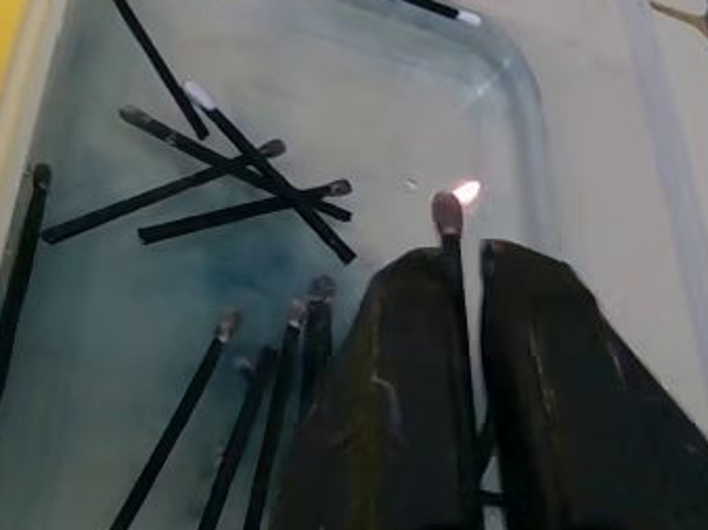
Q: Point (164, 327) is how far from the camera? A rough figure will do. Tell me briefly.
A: Close to 0.15 m.
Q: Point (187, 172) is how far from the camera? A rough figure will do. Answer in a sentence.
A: It's about 0.17 m away.
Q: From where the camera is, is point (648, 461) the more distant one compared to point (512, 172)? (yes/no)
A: No.
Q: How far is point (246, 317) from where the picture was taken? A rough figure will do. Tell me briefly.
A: 0.16 m.
